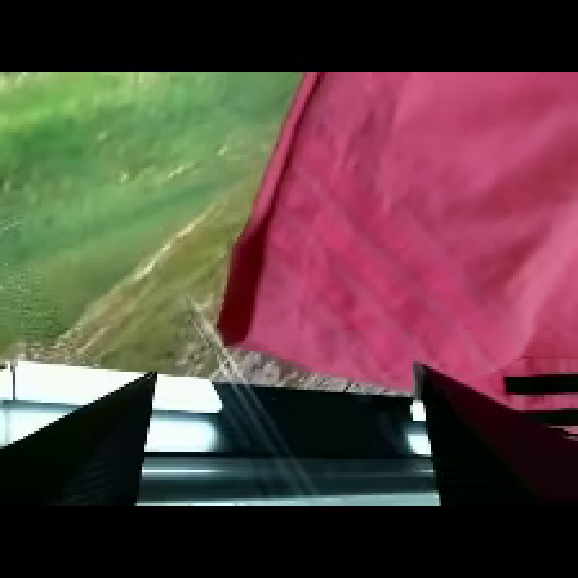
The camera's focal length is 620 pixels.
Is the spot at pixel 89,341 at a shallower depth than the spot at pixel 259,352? yes
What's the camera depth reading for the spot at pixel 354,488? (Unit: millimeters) 343 mm
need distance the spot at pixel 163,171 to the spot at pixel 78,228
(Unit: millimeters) 37 mm
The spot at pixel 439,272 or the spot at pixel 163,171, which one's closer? the spot at pixel 163,171
